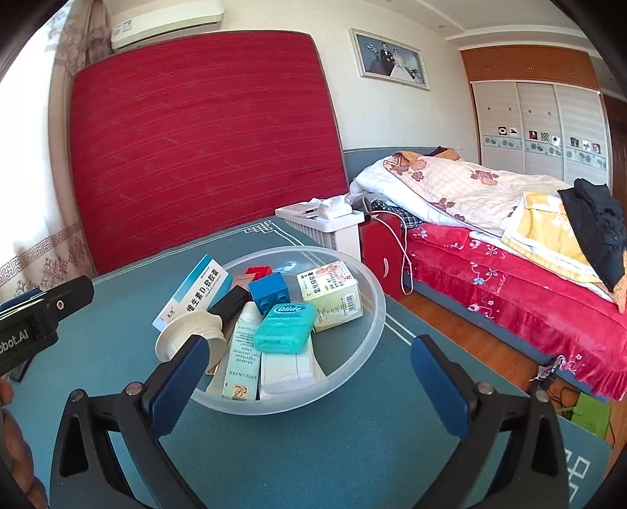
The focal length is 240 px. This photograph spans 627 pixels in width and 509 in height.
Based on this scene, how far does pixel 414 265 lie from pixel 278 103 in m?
1.298

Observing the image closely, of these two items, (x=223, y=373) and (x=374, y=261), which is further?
(x=374, y=261)

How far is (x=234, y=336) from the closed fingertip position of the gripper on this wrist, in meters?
0.078

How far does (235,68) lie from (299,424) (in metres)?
1.667

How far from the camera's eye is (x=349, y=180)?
67.12 inches

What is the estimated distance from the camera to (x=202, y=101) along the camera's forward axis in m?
1.034

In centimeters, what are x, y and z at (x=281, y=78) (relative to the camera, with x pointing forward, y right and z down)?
(120.6, -17.8, -123.4)

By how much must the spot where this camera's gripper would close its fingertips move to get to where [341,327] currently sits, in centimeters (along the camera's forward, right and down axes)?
(10.4, 3.2, 2.3)

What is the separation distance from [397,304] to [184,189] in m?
1.246

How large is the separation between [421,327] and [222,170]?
129.8 cm

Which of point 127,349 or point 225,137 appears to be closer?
point 127,349

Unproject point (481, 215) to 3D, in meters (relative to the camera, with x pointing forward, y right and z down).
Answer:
(0.965, 0.864, -0.262)

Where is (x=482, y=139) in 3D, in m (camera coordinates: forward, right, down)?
(2.610, 2.678, -1.973)

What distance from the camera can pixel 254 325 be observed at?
192 millimetres

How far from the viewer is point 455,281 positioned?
3.542 ft

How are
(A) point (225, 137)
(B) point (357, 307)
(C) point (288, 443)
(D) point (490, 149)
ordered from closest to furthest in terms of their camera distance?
(C) point (288, 443) < (B) point (357, 307) < (A) point (225, 137) < (D) point (490, 149)

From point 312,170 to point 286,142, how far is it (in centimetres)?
25.3

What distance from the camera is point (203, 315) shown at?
184mm

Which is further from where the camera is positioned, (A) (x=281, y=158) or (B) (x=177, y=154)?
(A) (x=281, y=158)

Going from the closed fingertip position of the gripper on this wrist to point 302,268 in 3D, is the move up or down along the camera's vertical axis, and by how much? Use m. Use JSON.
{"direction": "up", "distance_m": 0.036}

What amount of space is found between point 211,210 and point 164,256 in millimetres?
794

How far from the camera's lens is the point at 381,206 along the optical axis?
1260 mm

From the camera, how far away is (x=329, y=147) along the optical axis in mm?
1505

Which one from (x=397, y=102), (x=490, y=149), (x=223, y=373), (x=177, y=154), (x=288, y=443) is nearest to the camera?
(x=288, y=443)

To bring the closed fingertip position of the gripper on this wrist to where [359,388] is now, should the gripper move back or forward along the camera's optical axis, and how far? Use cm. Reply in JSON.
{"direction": "forward", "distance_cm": 4.7}

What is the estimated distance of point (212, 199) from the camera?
48.09 inches

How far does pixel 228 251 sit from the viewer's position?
1.546 feet
